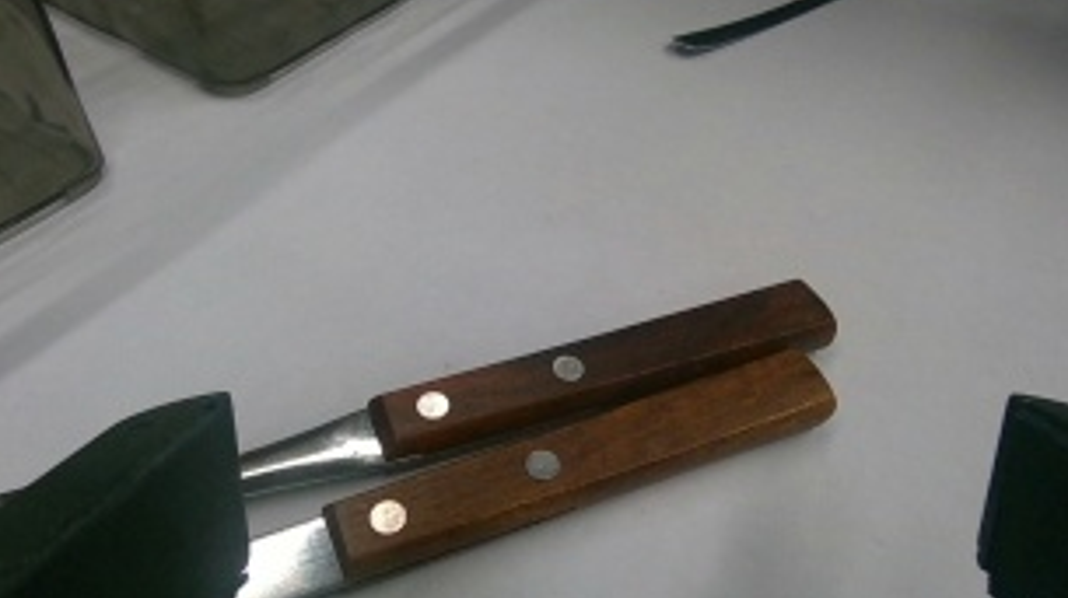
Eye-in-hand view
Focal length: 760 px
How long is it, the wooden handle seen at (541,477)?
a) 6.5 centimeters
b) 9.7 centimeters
b)
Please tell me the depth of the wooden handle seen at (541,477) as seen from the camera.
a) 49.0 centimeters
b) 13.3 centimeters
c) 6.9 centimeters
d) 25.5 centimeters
b)
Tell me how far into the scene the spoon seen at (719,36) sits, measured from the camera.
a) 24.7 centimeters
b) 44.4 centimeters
a)
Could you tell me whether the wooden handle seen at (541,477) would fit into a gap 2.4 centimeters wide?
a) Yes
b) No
a)
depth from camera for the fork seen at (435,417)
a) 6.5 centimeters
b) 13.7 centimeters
b)
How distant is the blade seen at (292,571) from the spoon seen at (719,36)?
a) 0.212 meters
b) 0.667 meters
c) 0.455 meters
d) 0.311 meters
a)
